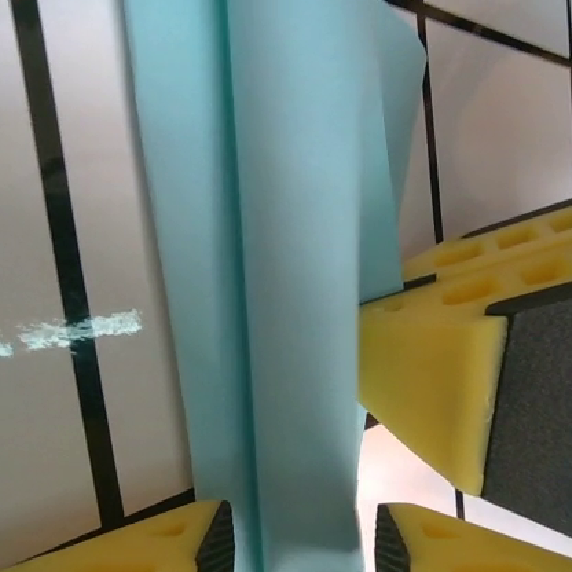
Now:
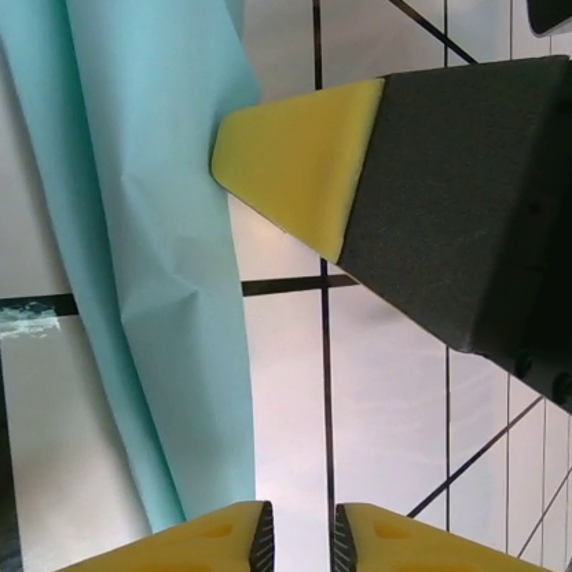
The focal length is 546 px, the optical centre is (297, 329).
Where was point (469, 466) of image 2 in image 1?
out of view
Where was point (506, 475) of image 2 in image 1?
out of view
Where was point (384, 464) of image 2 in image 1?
hidden
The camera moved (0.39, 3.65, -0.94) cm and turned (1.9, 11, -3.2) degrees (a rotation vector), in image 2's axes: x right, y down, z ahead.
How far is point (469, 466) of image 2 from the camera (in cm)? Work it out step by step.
In image 1: out of view, so can't triangulate
Estimated depth ≈ 28.4 cm
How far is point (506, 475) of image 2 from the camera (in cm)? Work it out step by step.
In image 1: out of view, so can't triangulate
Estimated depth ≈ 34.0 cm
